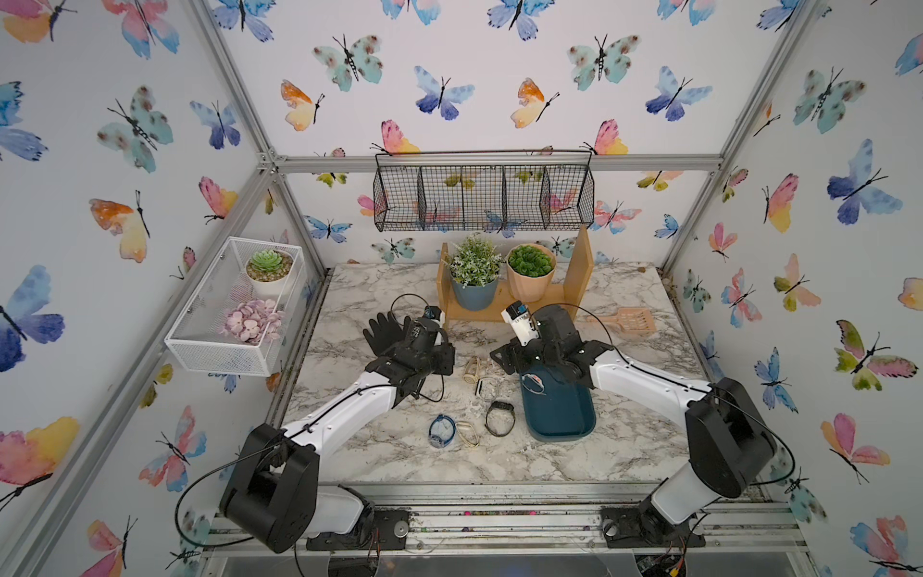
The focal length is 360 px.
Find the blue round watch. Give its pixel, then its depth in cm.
(442, 428), 89.0 cm
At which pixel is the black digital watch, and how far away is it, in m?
(502, 404), 0.874 m
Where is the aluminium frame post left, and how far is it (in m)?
(273, 172), 0.947 m
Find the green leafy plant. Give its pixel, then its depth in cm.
(473, 263), 90.6 cm
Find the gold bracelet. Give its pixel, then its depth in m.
(462, 425), 0.879 m
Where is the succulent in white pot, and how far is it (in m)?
(267, 271), 0.726 m
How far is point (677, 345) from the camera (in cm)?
104.3
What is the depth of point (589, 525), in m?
0.765
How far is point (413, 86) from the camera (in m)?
0.834
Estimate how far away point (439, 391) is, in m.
0.951
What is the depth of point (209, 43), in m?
0.731
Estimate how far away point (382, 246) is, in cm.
121.4
